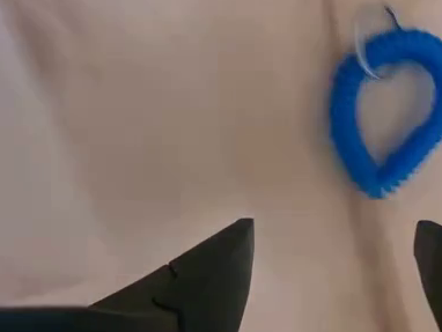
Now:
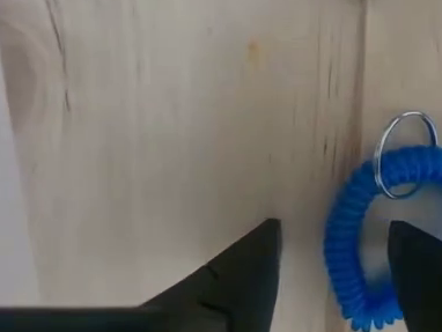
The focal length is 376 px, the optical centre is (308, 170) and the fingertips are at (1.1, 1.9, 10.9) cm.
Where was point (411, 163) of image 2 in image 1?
[387, 47]
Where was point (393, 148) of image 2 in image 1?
[367, 37]
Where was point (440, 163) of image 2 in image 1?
[409, 43]
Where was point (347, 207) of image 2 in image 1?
[342, 94]
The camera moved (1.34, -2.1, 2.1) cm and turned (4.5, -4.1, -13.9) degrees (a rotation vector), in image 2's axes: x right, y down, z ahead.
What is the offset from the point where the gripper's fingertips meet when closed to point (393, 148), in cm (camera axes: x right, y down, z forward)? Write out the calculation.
In image 1: (367, 37)
Lens distortion: small
Corrected for the turn = (367, 37) rotated by (-4.5, 4.1, 13.9) degrees = (420, 88)
Shift in y = 88 - 148 = -60 px
Pixels from centre = 88 - 170 = -82 px
Depth = (focal length * move down - pixels from centre * move ahead) / shift = (376 * (-2.1) - (-82) * 2.1) / (-60) = (-789.6 - (-172.2)) / (-60) = -617.4 / (-60) = 10.3 cm
Right of the camera = (x - centre x) * depth / focal length = (393 - 308) * 10.3 / 376 = 2.3 cm
Down from the camera = (y - centre y) * depth / focal length = (148 - 170) * 10.3 / 376 = -0.6 cm
From the fingertips = (right, down, depth) - fingertips = (2.3, -0.6, 10.3) - (1.1, 1.9, 10.9) = (1.2, -2.5, -0.6) cm
Between the fingers? no
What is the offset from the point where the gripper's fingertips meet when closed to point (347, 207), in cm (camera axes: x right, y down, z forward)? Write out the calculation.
In image 1: (342, 94)
Lens distortion: small
Corrected for the turn = (342, 94) rotated by (-4.5, 4.1, 13.9) degrees = (382, 137)
Shift in y = 137 - 207 = -70 px
Pixels from centre = 137 - 170 = -33 px
Depth = (focal length * move down - pixels from centre * move ahead) / shift = (376 * (-2.1) - (-33) * 2.1) / (-70) = (-789.6 - (-69.3)) / (-70) = -720.3 / (-70) = 10.3 cm
Right of the camera = (x - centre x) * depth / focal length = (347 - 308) * 10.3 / 376 = 1.1 cm
Down from the camera = (y - centre y) * depth / focal length = (207 - 170) * 10.3 / 376 = 1.0 cm
From the fingertips = (right, down, depth) - fingertips = (1.1, 1.0, 10.3) - (1.1, 1.9, 10.9) = (0.0, -0.9, -0.6) cm
Between the fingers? maybe
